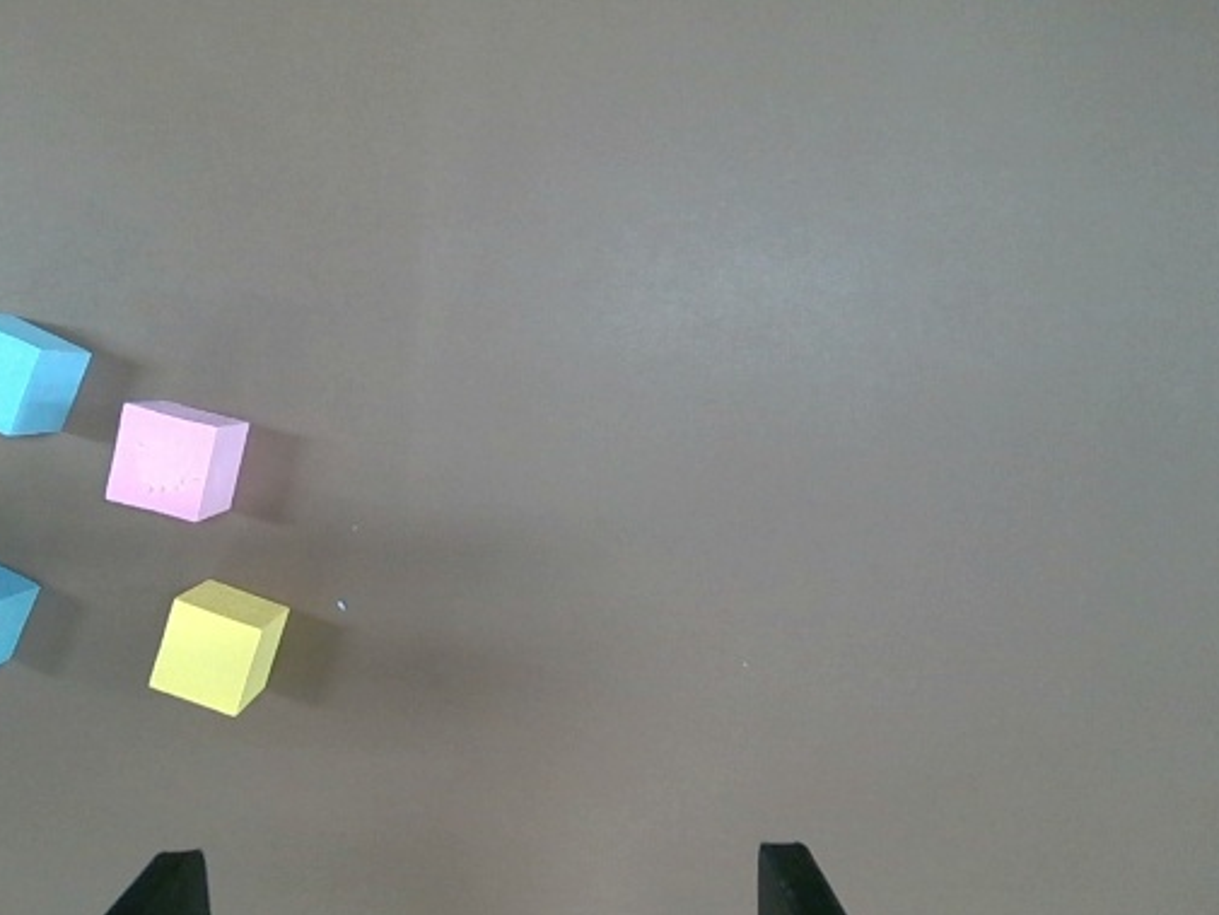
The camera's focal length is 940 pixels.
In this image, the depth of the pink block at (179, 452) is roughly 58 cm.
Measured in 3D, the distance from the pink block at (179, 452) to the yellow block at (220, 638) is 12 cm.
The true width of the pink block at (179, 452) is 8 cm.
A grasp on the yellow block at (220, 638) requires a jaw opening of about 7 cm.
